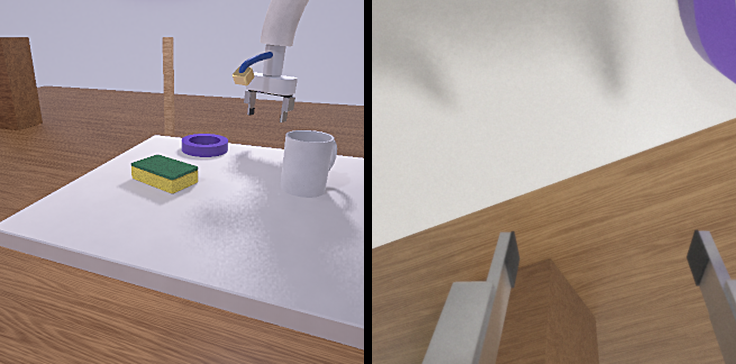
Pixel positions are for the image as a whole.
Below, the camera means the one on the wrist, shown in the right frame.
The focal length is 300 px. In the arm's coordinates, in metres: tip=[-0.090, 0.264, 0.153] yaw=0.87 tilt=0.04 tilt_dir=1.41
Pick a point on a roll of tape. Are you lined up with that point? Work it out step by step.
Roll of tape: at (735, 51)
Going straight down, the gripper lands at: (593, 159)
Error right in the image ≈ 0.065 m
Error up in the image ≈ 0.075 m
Image right, in the arm's axes = (cos(yaw), sin(yaw)) = (cos(0.87), sin(0.87)) = (0.645, 0.764)
Image up, in the arm's axes = (-sin(yaw), cos(yaw)) = (-0.764, 0.645)
Move = error right × image right + error up × image up = 0.065 × (0.645, 0.764) + 0.075 × (-0.764, 0.645) = (-0.015, 0.098) m
Target = tip + move = (-0.090, 0.264) + (-0.015, 0.098) = (-0.105, 0.362) m
Distance to move = √((-0.015)² + 0.098²) = 0.099 m
Lined up (within 0.02 m)? 0.099 ≥ 0.02, so no
